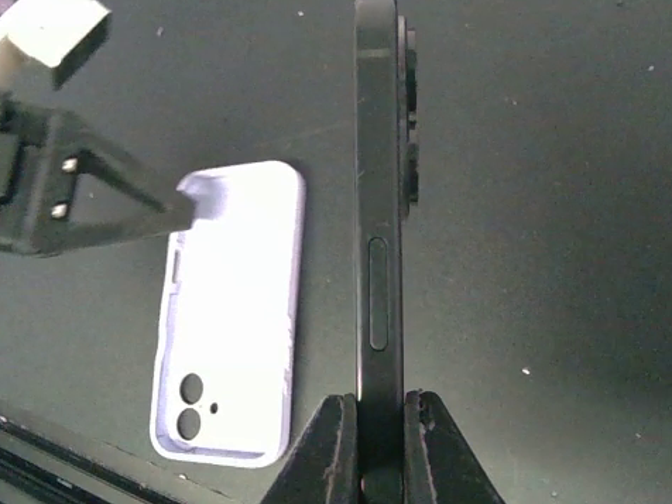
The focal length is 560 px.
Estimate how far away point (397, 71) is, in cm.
9.3
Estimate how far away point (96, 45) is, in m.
0.287
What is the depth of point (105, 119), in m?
0.371
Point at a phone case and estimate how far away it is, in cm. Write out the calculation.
Pixel: (222, 379)
Edges: (217, 463), (236, 167)
Apparent size = √((236 - 217)² + (463 - 167)²) = 297 px
Real size ≈ 15.4 cm
Distance from the camera = focal length × real size / apparent size = 560 × 15.4 / 297 = 29.0 cm
